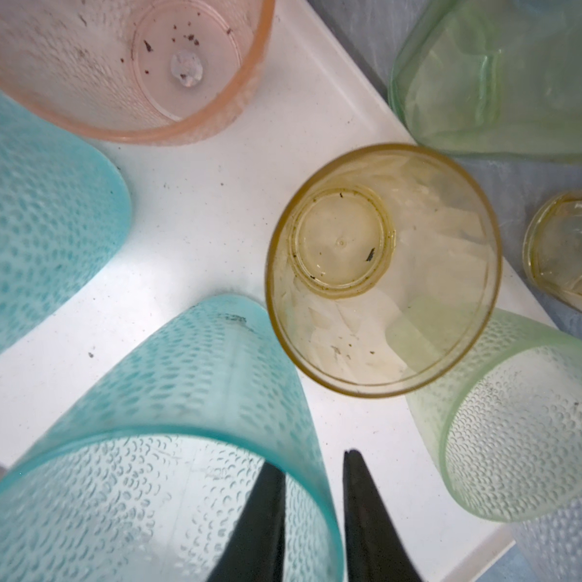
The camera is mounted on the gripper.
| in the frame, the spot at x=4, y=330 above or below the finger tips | above |
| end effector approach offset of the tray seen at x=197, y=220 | 9 cm |
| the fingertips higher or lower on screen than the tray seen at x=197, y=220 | lower |
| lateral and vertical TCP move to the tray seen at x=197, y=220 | left by 6 cm / up by 4 cm |
